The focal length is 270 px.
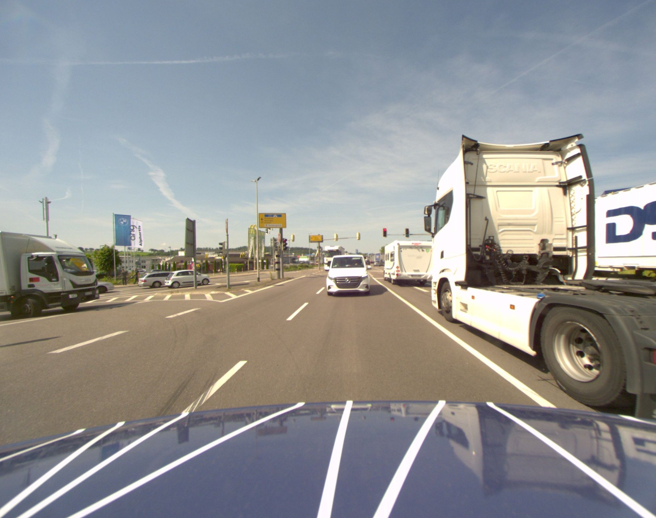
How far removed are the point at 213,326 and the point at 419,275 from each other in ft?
35.9

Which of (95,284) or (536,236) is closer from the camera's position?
(536,236)

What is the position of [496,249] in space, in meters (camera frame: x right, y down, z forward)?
(3.51, -0.19, 5.39)

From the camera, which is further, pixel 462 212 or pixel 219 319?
pixel 219 319

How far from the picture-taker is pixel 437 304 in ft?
22.6

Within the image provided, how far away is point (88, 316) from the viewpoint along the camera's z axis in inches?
471

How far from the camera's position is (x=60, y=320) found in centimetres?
1138

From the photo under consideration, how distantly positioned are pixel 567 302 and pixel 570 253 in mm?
1636

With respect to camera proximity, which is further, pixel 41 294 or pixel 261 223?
pixel 261 223

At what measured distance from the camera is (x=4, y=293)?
12.0 m

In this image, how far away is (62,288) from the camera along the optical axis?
12565mm

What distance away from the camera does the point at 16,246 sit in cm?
1252

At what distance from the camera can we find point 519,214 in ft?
17.7

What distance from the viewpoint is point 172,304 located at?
43.6 feet

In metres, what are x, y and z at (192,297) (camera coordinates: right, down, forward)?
(-7.87, 2.28, 16.74)

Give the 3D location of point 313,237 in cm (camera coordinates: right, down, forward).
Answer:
(-220, -376, 4823)

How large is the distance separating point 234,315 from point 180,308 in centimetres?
373

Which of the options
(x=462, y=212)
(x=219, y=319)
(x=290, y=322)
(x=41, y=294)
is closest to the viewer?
(x=462, y=212)

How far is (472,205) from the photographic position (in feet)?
17.7

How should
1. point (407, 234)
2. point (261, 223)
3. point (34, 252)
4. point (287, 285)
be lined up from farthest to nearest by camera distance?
point (407, 234) > point (261, 223) > point (287, 285) > point (34, 252)

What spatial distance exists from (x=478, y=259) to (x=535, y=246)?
4.04 feet

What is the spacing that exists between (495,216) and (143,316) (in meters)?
11.5

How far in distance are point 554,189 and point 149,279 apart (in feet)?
98.0
